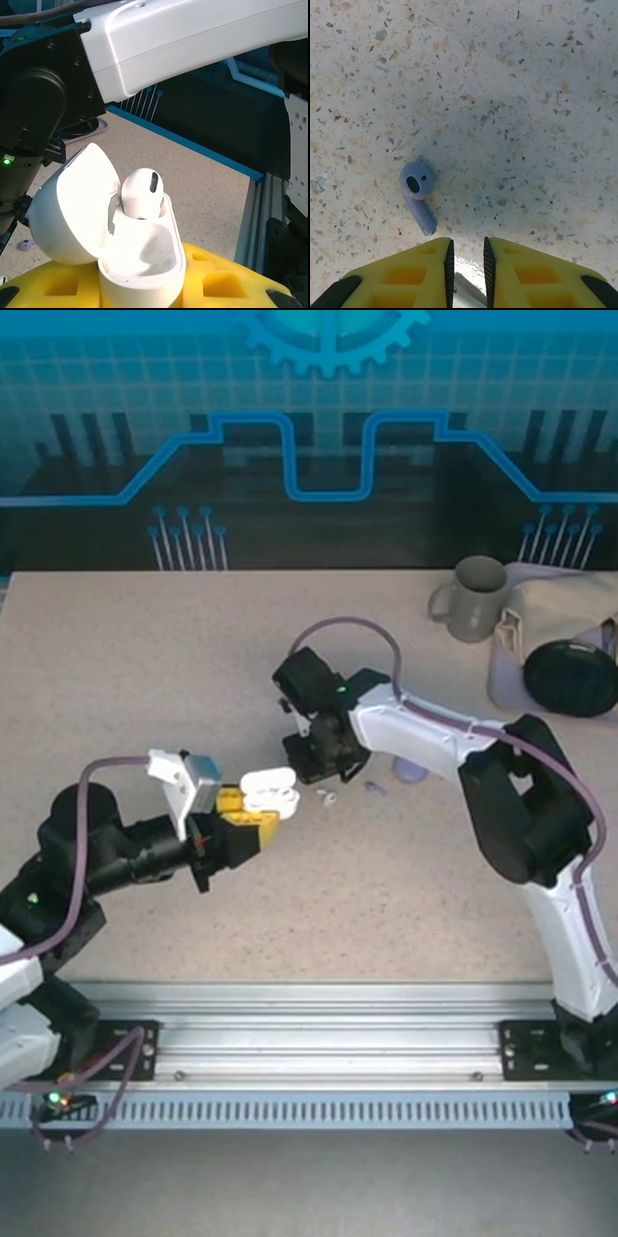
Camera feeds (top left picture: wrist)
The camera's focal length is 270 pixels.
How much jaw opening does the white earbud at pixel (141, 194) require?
1.3 cm
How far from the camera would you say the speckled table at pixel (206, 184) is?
60.9 cm
